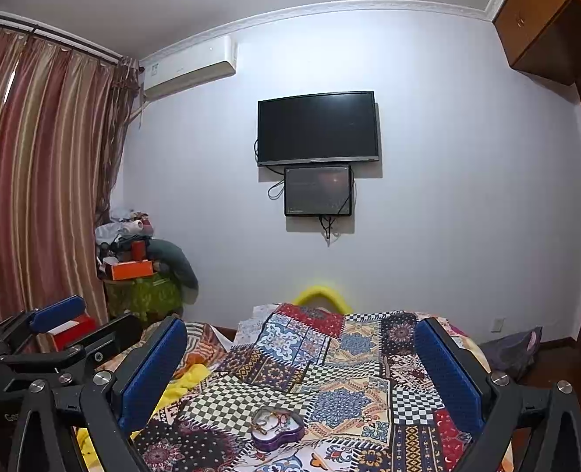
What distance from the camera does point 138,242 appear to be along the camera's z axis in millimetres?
1524

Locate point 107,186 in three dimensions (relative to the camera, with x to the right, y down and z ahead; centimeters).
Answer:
(-155.1, -42.6, 188.4)

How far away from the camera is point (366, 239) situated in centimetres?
156.5

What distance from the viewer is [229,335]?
3.831 ft

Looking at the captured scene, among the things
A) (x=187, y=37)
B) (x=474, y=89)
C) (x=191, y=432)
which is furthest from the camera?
(x=187, y=37)

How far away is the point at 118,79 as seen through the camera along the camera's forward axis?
1727mm

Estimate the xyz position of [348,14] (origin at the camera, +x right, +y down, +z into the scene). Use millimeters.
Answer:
(406, -1614, 1439)

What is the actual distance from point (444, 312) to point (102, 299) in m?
2.35

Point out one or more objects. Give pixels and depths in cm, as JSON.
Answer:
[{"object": "tin", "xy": [277, 428], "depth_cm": 41.5}]

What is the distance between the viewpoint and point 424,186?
144.0 centimetres

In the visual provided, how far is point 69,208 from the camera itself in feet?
4.80

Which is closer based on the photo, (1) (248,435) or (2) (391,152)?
(1) (248,435)

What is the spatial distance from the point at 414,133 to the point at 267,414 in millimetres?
1586

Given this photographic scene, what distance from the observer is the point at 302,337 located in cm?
83.1

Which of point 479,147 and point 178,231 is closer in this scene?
point 479,147

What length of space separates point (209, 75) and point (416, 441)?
7.463ft

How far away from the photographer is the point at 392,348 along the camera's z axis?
2.616 feet

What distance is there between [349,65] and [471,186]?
42.67 inches
